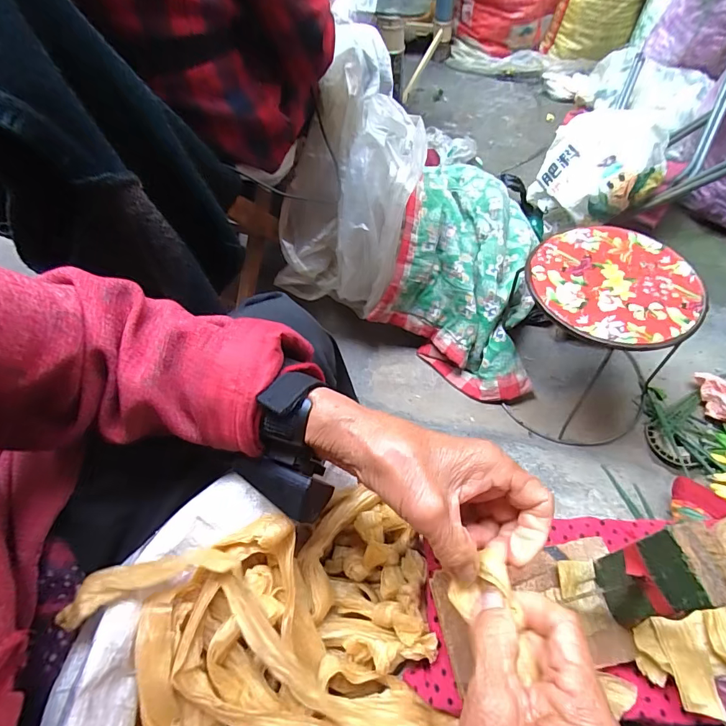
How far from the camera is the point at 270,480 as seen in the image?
29.6 cm

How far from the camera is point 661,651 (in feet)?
0.874

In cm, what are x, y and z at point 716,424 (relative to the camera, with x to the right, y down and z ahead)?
(71.6, 12.5, 80.6)

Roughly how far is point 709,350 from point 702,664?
0.916 meters

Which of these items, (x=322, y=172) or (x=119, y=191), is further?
(x=322, y=172)

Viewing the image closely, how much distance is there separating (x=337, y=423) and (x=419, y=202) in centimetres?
69.2

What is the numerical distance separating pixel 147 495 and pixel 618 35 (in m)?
2.009

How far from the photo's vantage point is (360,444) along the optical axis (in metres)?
0.247

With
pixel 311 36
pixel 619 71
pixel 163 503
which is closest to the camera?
pixel 163 503

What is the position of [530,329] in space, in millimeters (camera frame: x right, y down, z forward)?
(417, -82, 1012)

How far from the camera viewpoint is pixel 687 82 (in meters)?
1.117

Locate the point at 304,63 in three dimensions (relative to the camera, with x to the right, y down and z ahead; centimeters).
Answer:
(-9.3, -48.6, 68.0)

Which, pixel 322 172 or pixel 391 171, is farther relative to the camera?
pixel 322 172

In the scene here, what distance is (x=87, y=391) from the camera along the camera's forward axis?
11.56 inches

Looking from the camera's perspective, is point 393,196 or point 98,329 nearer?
point 98,329

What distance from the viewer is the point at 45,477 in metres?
0.346

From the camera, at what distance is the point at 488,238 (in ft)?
2.874

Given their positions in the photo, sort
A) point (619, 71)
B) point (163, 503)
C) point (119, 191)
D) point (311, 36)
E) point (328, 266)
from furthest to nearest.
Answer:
point (619, 71)
point (328, 266)
point (311, 36)
point (119, 191)
point (163, 503)

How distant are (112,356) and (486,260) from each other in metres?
0.738

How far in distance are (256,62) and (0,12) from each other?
349mm

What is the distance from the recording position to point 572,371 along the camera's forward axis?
90.7 centimetres

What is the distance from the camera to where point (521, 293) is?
0.895 m

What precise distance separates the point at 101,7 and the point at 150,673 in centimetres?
68.2
